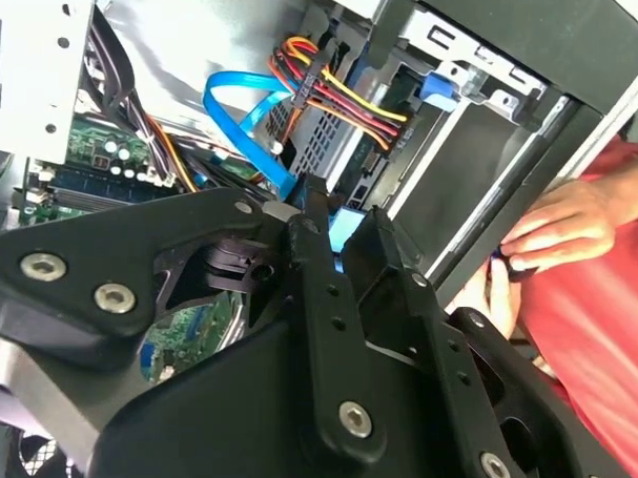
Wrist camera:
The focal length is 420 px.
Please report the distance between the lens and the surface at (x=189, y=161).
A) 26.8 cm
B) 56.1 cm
A
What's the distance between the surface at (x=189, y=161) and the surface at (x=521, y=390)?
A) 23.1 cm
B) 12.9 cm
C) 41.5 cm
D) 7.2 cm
A
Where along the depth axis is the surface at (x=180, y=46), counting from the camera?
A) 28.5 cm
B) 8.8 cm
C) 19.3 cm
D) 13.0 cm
A
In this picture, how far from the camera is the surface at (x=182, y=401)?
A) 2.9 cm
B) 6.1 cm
B
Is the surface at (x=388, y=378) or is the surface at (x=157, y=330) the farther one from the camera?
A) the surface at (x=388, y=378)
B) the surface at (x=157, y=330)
B
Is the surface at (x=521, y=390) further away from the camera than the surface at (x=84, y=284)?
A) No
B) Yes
B
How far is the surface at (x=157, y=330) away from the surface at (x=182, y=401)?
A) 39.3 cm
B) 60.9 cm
A
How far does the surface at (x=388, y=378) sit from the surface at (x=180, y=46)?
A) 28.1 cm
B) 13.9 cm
A
